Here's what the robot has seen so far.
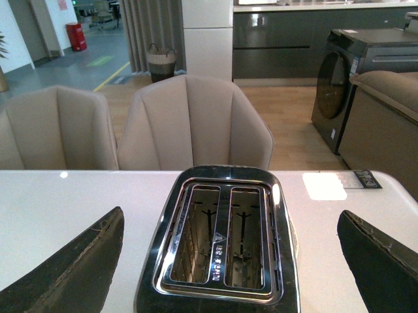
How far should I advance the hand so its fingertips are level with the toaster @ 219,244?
4.4 inches
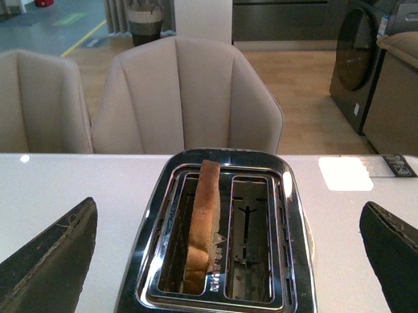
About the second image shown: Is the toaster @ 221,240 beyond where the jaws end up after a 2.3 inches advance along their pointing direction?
yep
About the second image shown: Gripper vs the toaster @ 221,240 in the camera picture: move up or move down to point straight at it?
down
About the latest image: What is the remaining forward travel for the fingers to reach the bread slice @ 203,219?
4.6 inches
